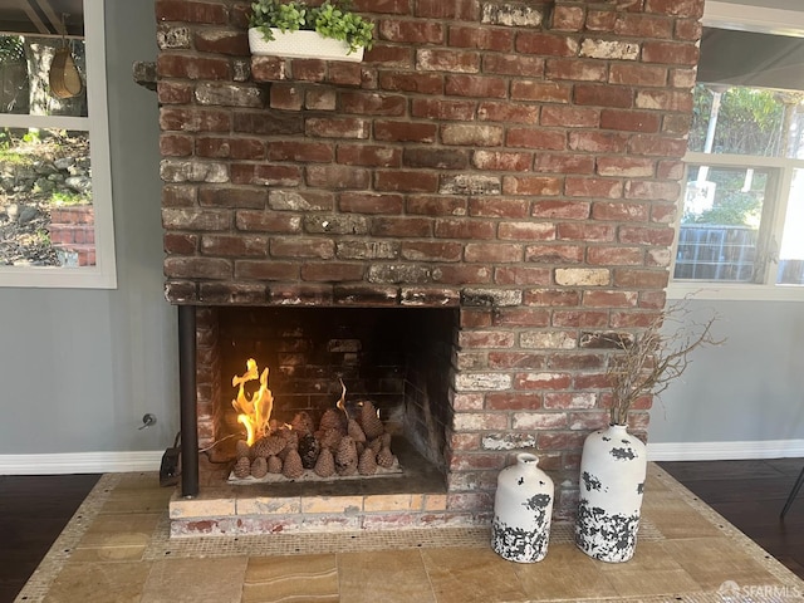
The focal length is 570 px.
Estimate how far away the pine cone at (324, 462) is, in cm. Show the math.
Opposite edges: (324, 447), (324, 477)
Real size ≈ 11.5 cm
Size in the image = 477 − 447 = 30 px
Distance from the camera = focal length × real size / size in the image = 570 × 11.5 / 30 = 218.5 cm
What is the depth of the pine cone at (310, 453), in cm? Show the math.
Opposite edges: (310, 433), (308, 469)
Real size ≈ 14.2 cm
Size in the image = √((310 − 308)² + (469 − 433)²) = 36 px
Distance from the camera = focal length × real size / size in the image = 570 × 14.2 / 36 = 224.8 cm
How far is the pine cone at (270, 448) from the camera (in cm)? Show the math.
Opposite edges: (250, 452), (285, 441)
Real size ≈ 14.5 cm
Size in the image = √((285 − 250)² + (452 − 441)²) = 37 px
Distance from the camera = focal length × real size / size in the image = 570 × 14.5 / 37 = 223.4 cm
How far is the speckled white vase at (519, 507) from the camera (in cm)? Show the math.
Opposite edges: (529, 452), (517, 562)
Real size ≈ 37.2 cm
Size in the image = √((529 − 517)² + (562 − 452)²) = 111 px
Distance from the camera = focal length × real size / size in the image = 570 × 37.2 / 111 = 191.0 cm
